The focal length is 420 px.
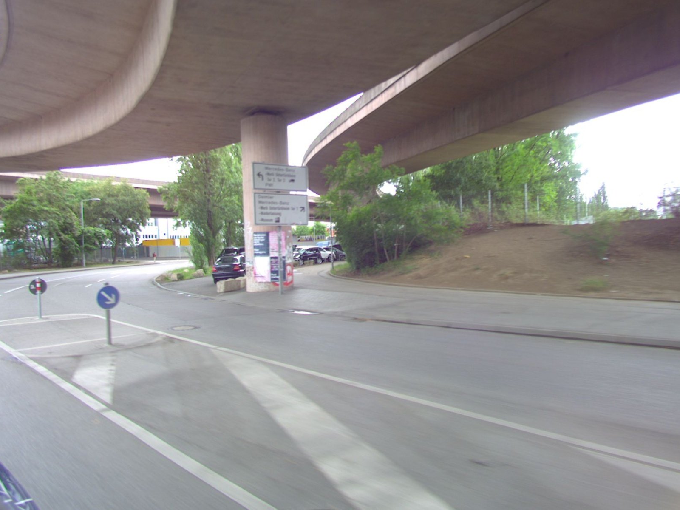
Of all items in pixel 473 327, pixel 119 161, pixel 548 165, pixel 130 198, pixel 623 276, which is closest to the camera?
pixel 473 327

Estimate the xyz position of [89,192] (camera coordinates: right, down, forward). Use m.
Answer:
(-35.31, -8.47, 58.36)

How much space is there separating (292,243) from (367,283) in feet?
12.0

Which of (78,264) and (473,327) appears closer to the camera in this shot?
(473,327)

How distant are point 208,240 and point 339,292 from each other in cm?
2426

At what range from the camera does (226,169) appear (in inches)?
1488

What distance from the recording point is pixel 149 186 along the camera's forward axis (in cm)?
7694

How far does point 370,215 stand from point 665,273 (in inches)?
511

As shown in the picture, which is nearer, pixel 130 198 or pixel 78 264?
pixel 78 264

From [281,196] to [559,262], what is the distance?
10.3 meters

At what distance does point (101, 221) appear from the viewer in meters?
58.3

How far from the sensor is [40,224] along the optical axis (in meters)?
44.1

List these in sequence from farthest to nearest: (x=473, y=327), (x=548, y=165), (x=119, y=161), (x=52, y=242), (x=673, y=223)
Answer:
(x=52, y=242), (x=548, y=165), (x=119, y=161), (x=673, y=223), (x=473, y=327)

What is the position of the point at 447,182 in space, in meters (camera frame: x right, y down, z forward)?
(8.84, -5.85, 35.24)

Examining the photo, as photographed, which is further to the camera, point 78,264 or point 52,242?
point 78,264

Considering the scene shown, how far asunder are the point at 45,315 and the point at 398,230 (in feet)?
47.6

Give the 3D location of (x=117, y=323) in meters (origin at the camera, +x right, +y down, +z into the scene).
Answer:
(-5.42, 1.62, 10.12)

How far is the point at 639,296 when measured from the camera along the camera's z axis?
36.6 ft

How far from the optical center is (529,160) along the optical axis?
118 feet

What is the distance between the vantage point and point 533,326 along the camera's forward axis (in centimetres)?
828

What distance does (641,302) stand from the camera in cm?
1028

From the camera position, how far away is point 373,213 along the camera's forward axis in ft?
76.0

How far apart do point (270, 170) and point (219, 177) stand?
24194mm
